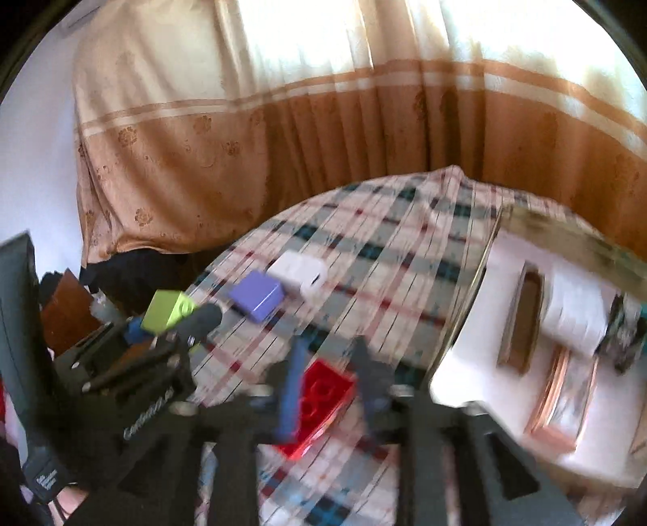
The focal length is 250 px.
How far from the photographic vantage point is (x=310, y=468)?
4.87 inches

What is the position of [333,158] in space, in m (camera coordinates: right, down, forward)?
(0.025, -0.459, 0.865)

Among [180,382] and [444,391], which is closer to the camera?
[180,382]

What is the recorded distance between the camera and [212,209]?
97.2 centimetres

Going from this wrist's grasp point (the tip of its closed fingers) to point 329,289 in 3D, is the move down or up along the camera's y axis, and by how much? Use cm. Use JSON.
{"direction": "up", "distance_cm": 2.7}

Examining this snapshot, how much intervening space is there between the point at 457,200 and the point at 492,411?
245 millimetres

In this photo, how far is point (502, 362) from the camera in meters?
0.126

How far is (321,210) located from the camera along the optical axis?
30.4 cm

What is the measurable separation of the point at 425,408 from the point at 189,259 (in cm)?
130.0

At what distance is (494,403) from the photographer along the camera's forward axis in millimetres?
115

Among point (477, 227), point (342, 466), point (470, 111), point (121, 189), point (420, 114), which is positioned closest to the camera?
point (342, 466)

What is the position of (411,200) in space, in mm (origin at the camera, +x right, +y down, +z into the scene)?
(105, -97, 282)

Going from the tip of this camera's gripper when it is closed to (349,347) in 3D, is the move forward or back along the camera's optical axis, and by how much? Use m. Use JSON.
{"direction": "forward", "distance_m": 0.052}

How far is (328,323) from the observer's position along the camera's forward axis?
0.201 meters

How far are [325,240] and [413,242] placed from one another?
94 millimetres

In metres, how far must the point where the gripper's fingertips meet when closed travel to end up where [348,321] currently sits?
0.070

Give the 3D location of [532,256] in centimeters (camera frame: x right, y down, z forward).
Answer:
(19.4, -2.1, 17.3)

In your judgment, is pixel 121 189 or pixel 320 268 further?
pixel 121 189

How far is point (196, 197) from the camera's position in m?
0.891

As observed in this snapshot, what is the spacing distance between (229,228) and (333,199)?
0.895 m

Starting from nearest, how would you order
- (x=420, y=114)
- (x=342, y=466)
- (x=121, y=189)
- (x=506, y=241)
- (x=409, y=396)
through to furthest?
(x=409, y=396), (x=342, y=466), (x=506, y=241), (x=420, y=114), (x=121, y=189)

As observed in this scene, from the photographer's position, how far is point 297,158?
3.517 ft

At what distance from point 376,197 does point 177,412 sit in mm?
300

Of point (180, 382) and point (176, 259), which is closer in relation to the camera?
point (180, 382)

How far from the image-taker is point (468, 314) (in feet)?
0.545

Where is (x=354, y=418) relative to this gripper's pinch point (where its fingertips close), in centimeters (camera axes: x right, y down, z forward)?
(1.7, 5.4, 1.4)

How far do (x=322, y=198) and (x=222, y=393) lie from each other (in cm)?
26.6
